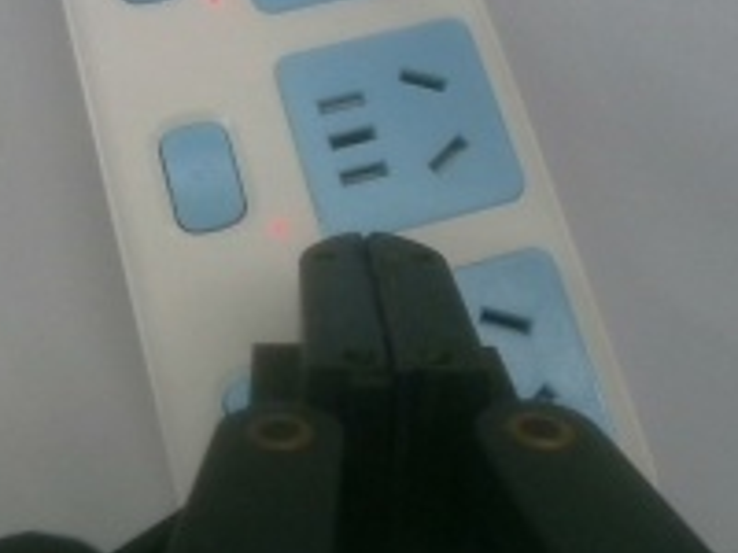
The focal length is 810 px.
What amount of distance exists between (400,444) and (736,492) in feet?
0.349

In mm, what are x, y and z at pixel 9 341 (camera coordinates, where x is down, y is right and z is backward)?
(12, -68, -146)

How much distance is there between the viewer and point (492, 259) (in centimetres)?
12.9

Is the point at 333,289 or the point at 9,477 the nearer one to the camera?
the point at 333,289

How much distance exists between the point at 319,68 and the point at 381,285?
0.188 feet

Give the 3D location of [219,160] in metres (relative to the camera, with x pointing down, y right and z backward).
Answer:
(-0.019, -0.024, -0.127)

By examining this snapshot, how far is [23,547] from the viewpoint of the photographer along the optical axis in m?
0.059

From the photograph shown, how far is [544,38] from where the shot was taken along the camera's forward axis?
174mm

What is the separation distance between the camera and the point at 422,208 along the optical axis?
130mm

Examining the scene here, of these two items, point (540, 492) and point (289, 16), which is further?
point (289, 16)

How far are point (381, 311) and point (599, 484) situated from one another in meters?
0.029

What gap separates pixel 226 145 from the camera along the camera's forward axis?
0.420ft

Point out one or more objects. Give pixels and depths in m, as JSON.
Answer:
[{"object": "power strip", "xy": [75, 1], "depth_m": 0.131}]

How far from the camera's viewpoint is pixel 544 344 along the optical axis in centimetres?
12.7

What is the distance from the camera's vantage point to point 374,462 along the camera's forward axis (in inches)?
3.12

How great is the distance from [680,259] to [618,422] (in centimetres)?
5.4

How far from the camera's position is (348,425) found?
0.256ft

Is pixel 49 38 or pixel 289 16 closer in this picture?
pixel 289 16
